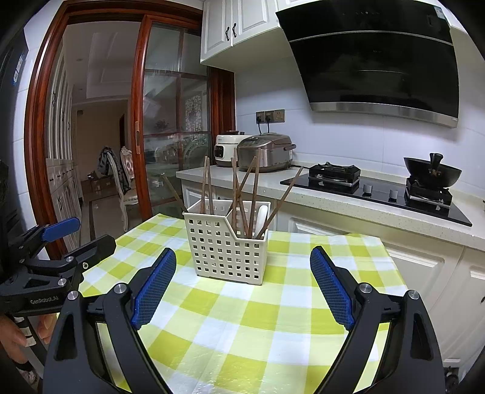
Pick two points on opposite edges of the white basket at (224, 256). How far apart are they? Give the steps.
Real span: about 16.3 cm
Edge pixels: (220, 279), (227, 200)
Span in the image = sqrt((227 - 220)^2 + (279 - 200)^2) = 79 px
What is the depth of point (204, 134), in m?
1.52
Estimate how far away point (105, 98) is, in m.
3.18
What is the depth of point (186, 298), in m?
0.31
